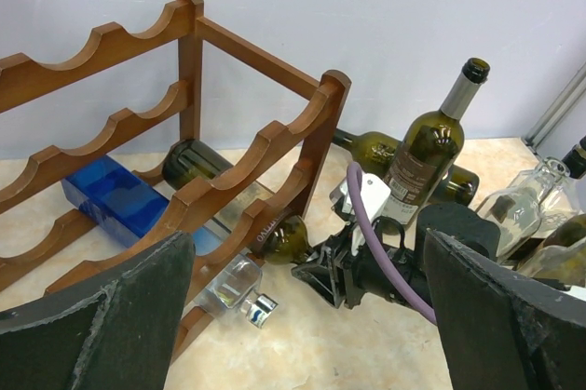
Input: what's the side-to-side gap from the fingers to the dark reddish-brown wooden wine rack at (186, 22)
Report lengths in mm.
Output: 143 millimetres to the left
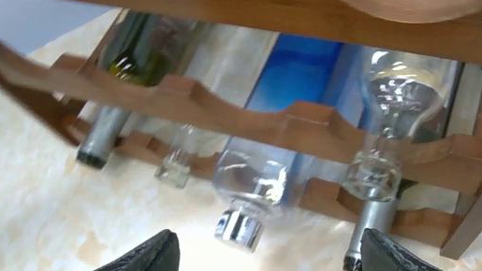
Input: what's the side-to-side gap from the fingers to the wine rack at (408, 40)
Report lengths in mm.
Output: 53 millimetres to the right
